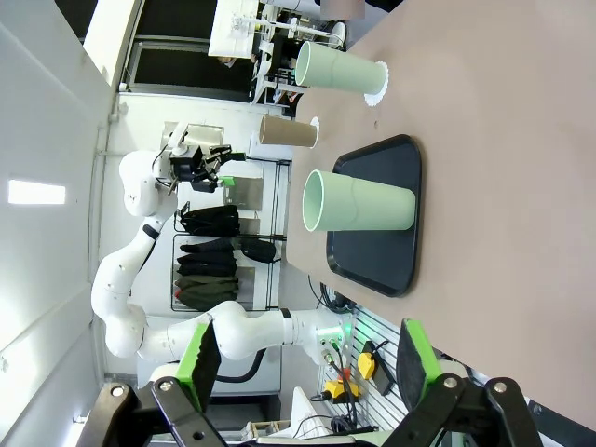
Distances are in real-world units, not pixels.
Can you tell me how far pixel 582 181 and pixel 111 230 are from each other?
4439mm

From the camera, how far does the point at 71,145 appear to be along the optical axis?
271.0cm

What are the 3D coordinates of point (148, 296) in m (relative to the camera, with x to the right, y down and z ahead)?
(-1.919, 0.778, 3.976)

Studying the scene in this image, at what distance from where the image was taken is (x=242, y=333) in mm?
909

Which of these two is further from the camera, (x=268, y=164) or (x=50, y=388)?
(x=268, y=164)

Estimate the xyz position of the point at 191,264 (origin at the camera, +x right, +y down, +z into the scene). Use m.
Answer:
(-1.280, 0.350, 3.873)

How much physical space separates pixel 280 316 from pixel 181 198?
3434mm

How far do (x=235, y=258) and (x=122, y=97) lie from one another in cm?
260.1

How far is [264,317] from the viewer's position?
0.980 m

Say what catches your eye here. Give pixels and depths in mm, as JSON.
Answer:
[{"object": "tray", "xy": [377, 256], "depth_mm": 600}]

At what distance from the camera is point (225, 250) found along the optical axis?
3.977 m

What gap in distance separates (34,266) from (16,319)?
522 millimetres

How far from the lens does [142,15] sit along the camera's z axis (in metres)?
3.684

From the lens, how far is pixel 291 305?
400.2cm

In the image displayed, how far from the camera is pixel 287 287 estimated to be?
13.776 ft

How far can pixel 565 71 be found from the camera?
0.770 ft

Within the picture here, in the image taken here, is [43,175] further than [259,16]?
No

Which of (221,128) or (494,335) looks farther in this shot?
(221,128)
